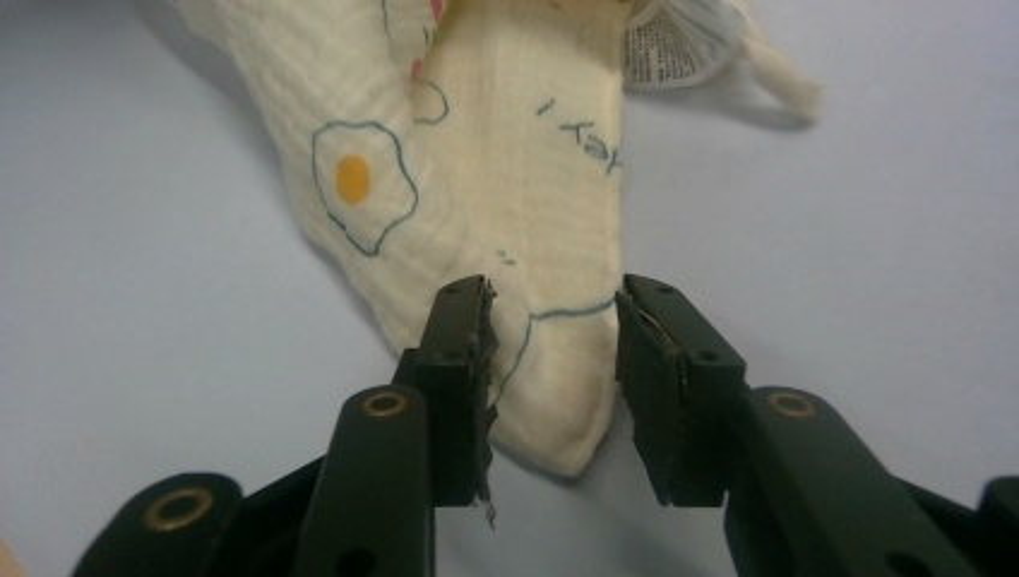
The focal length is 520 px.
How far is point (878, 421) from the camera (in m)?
0.11
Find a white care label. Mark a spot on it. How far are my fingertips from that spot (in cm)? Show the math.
Where the fingertips would meet: at (550, 318), depth ≈ 11.2 cm
White care label: at (683, 32), depth ≈ 14.8 cm
Forward = object depth − fingertip depth = 14.8 − 11.2 = 3.6 cm
Right of the fingertips ≈ 4.1 cm
Down from the fingertips ≈ -7.9 cm
Straight-line distance = √(forward² + right² + down²) = √(3.6² + 4.1² + (-7.9)²) = 9.6 cm
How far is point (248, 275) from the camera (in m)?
0.14
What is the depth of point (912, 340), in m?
0.12
